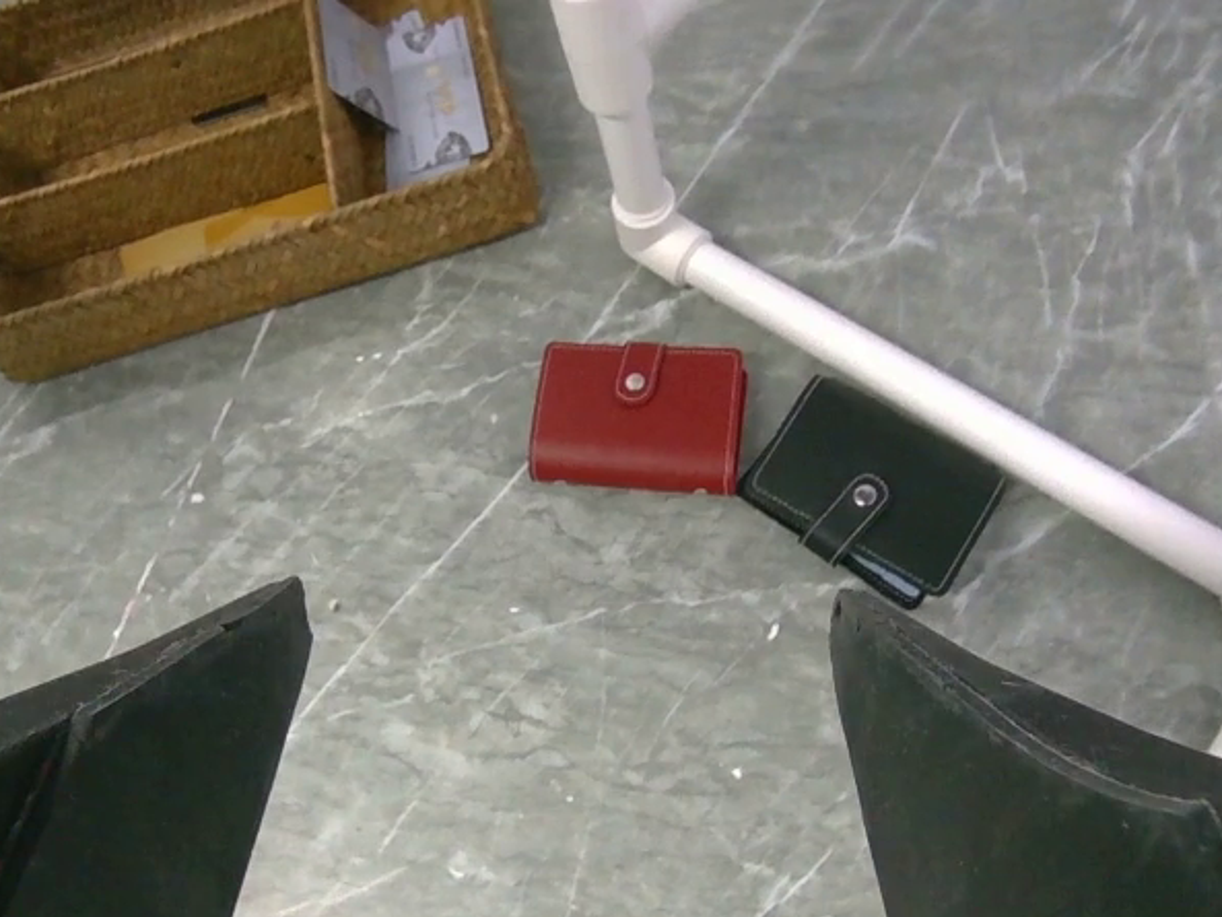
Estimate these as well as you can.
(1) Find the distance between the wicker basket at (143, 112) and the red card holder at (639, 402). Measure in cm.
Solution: 40.9 cm
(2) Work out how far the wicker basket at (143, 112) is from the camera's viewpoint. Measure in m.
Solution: 0.591 m
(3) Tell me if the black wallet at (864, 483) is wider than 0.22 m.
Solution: no
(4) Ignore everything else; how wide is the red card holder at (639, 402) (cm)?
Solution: 10.6 cm
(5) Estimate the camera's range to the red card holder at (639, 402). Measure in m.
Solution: 0.453 m
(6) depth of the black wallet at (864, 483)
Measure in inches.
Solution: 16.6 in
